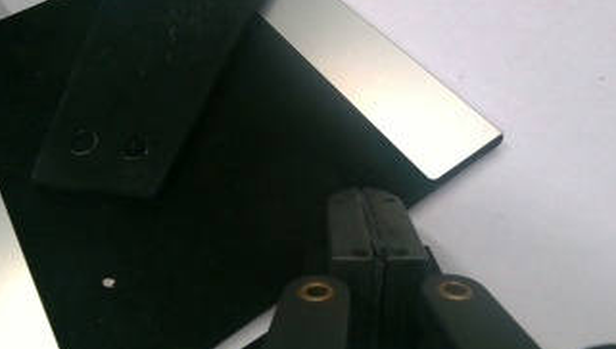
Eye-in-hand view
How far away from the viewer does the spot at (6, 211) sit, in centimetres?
13 cm
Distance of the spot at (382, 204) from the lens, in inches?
4 in
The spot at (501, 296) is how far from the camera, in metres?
0.10 m
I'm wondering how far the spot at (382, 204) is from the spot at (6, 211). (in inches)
4 in
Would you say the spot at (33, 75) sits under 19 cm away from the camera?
yes
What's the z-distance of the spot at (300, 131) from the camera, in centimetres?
12 cm
